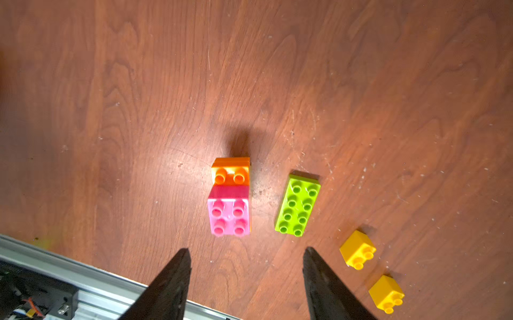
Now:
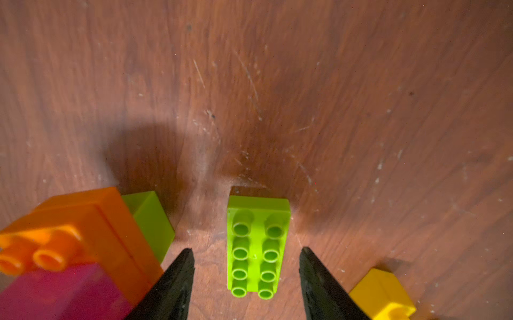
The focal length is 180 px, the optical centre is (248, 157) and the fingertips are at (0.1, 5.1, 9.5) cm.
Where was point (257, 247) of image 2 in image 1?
[299, 203]
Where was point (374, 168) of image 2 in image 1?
[362, 170]
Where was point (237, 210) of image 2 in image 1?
[294, 180]
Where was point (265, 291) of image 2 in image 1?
[298, 231]
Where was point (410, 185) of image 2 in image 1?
[378, 181]
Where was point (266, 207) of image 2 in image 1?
[309, 181]
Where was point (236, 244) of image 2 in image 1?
[290, 199]
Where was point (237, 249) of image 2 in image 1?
[291, 201]
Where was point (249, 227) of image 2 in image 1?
[300, 189]
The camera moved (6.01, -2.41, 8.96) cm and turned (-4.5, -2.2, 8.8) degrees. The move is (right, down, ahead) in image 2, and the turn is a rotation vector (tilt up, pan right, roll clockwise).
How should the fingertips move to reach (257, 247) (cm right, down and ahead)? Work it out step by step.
Match in image 1: (299, 203)
Lens distortion: small
Without the rotation = (299, 203) rotated by (4.5, 2.2, -8.8) degrees = (311, 180)
Shift in y = 180 − 247 = -67 px
Pixels from centre = 180 − 157 = 23 px
Depth = (focal length × move down − pixels from centre × move ahead) / shift = (180 × (-2.41) − 23 × 8.96) / (-67) = (-433.8 − 206.08) / (-67) = -639.88 / (-67) = 9.6 cm
Right of the camera ≈ 0.5 cm
Down from the camera ≈ 4.5 cm
Offset = (right, down, depth) − fingertips = (0.5, 4.5, 9.6) − (0.1, 5.1, 9.5) = (0.4, -0.6, 0.1) cm
Between the fingers? yes
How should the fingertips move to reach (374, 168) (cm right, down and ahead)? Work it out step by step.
Match in image 1: (362, 170)
Lens distortion: small
Without the rotation = (362, 170) rotated by (4.5, 2.2, -8.8) degrees = (372, 137)
Shift in y = 137 − 168 = -31 px
Pixels from centre = 137 − 157 = -20 px
Depth = (focal length × move down − pixels from centre × move ahead) / shift = (180 × (-2.41) − (-20) × 8.96) / (-31) = (-433.8 − (-179.2)) / (-31) = -254.6 / (-31) = 8.2 cm
Right of the camera = (x − centre x) × depth / focal length = (374 − 248) × 8.2 / 180 = 5.7 cm
Down from the camera = (y − centre y) × depth / focal length = (168 − 157) × 8.2 / 180 = 0.5 cm
Offset = (right, down, depth) − fingertips = (5.7, 0.5, 8.2) − (0.1, 5.1, 9.5) = (5.6, -4.6, -1.3) cm
Between the fingers? no
